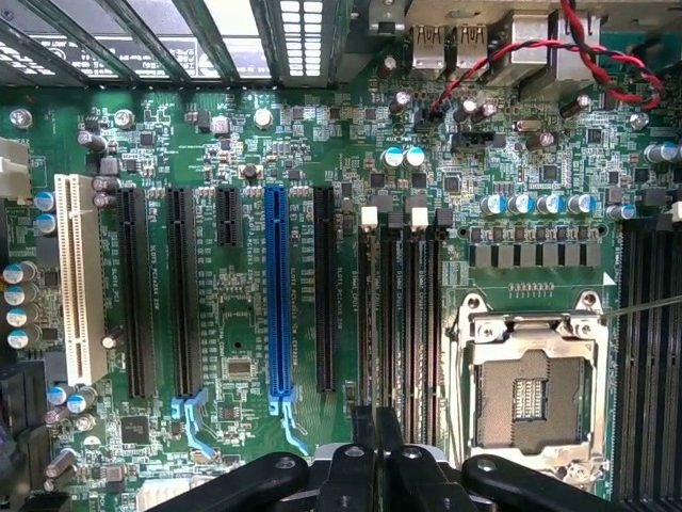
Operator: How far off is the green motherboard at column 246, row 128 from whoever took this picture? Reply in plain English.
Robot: Looking through the camera, the green motherboard at column 246, row 128 is about 18cm away.
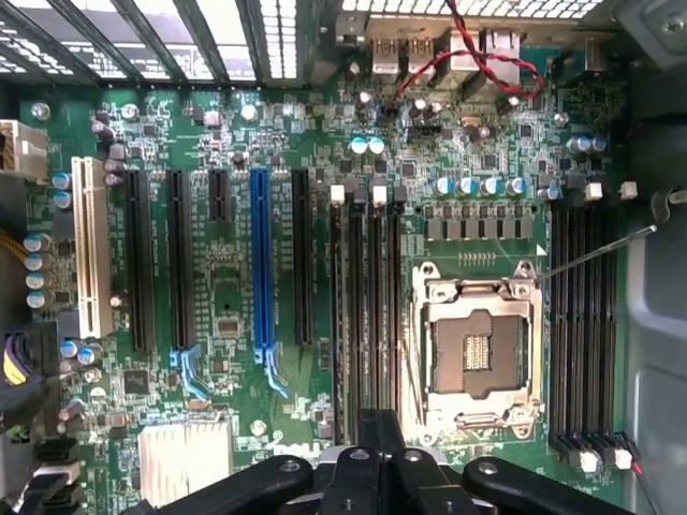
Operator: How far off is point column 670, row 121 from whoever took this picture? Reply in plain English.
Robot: Looking through the camera, point column 670, row 121 is about 21cm away.
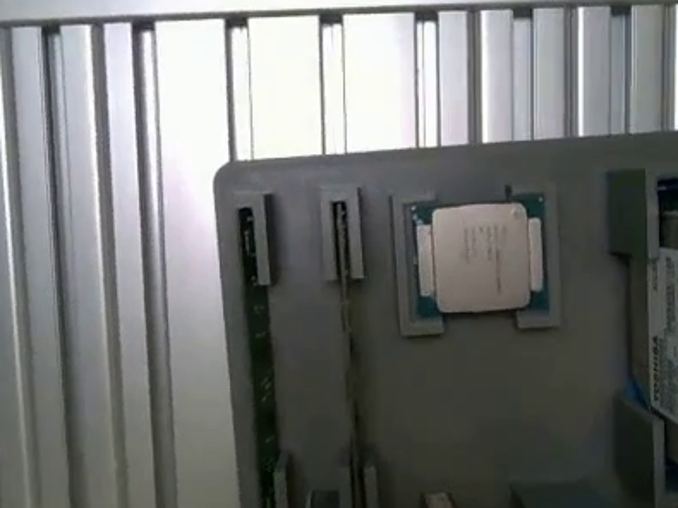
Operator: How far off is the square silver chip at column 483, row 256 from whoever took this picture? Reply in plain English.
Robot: Looking through the camera, the square silver chip at column 483, row 256 is about 27cm away.
